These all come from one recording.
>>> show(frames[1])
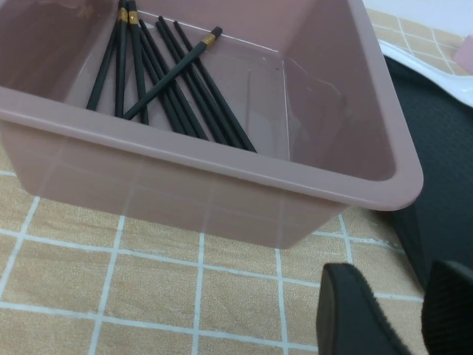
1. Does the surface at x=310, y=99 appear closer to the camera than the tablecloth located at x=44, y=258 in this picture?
No
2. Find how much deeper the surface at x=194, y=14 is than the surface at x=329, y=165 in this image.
Approximately 13.8cm
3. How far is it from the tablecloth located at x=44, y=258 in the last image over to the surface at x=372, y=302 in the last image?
Approximately 19.7cm
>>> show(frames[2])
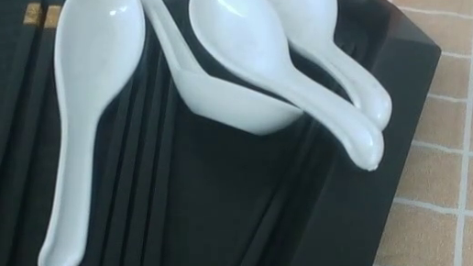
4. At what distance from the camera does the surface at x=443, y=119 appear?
Approximately 40.2cm
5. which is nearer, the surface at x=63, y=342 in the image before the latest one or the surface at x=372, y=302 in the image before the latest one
The surface at x=372, y=302 in the image before the latest one
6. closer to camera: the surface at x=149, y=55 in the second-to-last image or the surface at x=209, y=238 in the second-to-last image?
The surface at x=209, y=238 in the second-to-last image
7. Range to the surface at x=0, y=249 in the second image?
Approximately 31.6cm
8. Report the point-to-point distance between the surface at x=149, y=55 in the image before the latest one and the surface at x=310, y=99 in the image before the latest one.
Approximately 14.2cm
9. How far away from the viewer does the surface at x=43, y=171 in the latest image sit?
Approximately 34.9cm
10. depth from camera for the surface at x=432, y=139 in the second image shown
Approximately 38.9cm
